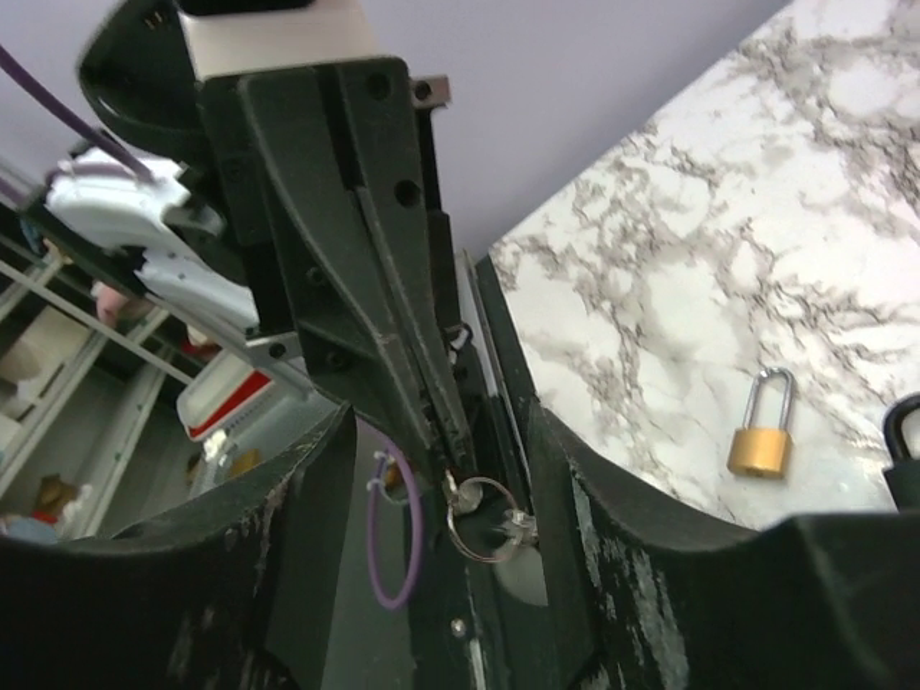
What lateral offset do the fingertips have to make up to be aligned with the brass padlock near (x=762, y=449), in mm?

Right: 176 millimetres

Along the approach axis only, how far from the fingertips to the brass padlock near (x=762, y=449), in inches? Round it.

Around 3 inches

